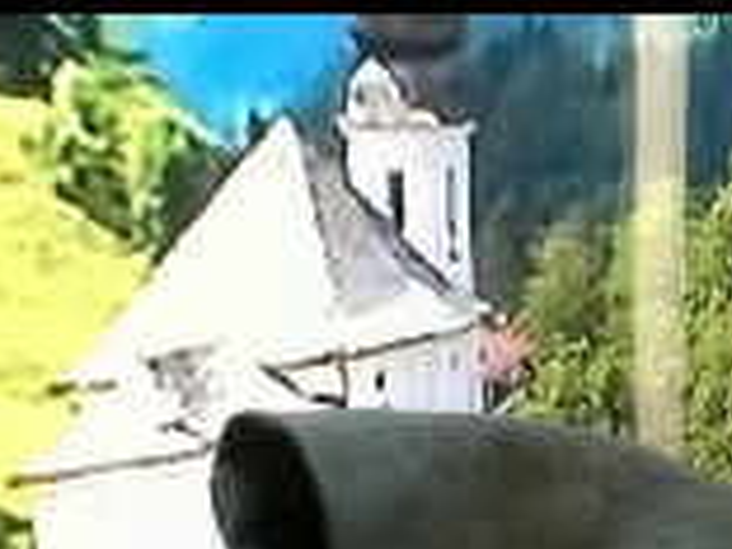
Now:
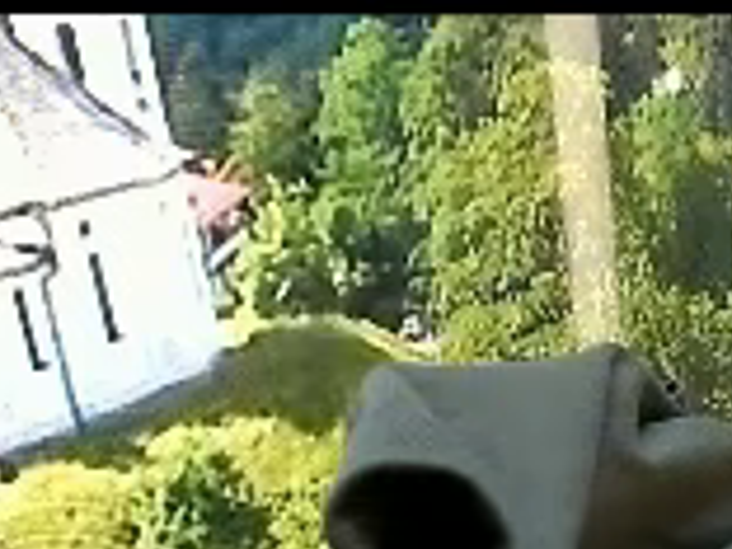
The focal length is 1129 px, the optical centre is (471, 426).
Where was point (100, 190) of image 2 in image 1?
[399, 341]
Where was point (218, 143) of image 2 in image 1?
[513, 297]
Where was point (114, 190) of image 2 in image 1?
[412, 341]
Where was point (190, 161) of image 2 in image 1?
[485, 316]
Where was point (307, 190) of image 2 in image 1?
[587, 349]
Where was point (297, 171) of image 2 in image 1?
[581, 329]
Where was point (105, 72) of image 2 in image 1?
[424, 221]
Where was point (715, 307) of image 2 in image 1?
out of view
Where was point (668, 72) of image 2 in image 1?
out of view
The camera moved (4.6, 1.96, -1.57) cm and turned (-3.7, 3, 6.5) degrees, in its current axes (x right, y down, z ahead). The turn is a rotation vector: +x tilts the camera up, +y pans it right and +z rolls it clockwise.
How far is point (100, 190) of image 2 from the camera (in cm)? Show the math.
Same point in image 1: (399, 341)
Lens distortion: small
With the camera's turn undone = (399, 341) rotated by (3.7, -3, -6.5) degrees = (325, 279)
Shift in x = 325 - 100 = 225 px
Pixels from centre = 325 - 471 = -146 px
Depth = (focal length · move right - pixels from centre · move ahead) / shift = (1129 · 4.6 - (-146) · (-1.57)) / 225 = (5193.4 - 229.22) / 225 = 4964.18 / 225 = 22.1 cm
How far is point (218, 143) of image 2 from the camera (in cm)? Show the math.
Same point in image 1: (513, 297)
Lens distortion: small
With the camera's turn undone = (513, 297) rotated by (3.7, -3, -6.5) degrees = (435, 222)
Shift in x = 435 - 218 = 217 px
Pixels from centre = 435 - 471 = -36 px
Depth = (focal length · move right - pixels from centre · move ahead) / shift = (1129 · 4.6 - (-36) · (-1.57)) / 217 = (5193.4 - 56.52) / 217 = 5136.88 / 217 = 23.7 cm
